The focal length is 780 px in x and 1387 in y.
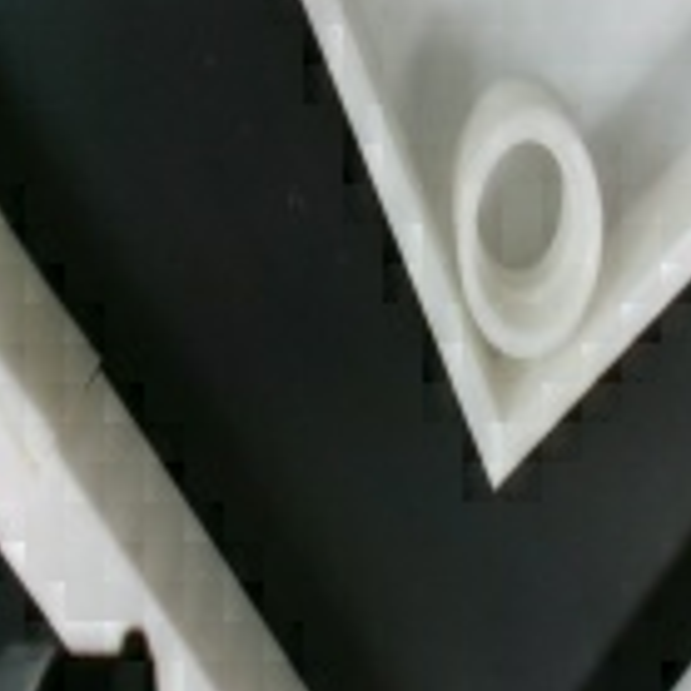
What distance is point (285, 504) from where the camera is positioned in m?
0.22

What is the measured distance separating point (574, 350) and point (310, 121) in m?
0.07

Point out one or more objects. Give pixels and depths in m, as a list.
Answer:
- round socket (524, 206): 0.199 m

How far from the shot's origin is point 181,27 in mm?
197

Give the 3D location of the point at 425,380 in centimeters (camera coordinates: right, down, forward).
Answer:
(2.1, 0.5, 21.0)

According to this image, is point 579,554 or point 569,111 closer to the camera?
point 569,111

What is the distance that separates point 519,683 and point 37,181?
0.493ft

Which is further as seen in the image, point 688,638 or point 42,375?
point 688,638

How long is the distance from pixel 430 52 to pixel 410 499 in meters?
0.07

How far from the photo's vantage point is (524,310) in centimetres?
18.2

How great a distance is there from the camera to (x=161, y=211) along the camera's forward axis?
20.6cm

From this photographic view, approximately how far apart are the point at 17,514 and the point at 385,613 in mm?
94

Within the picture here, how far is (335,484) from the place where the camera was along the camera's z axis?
0.22 metres

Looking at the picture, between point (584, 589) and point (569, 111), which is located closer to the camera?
point (569, 111)

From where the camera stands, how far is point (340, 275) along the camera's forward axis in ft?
0.68

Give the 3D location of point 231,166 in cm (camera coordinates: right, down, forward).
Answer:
(-2.9, -2.6, 20.3)

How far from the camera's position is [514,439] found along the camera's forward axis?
0.579 ft

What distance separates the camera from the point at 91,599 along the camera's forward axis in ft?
0.65
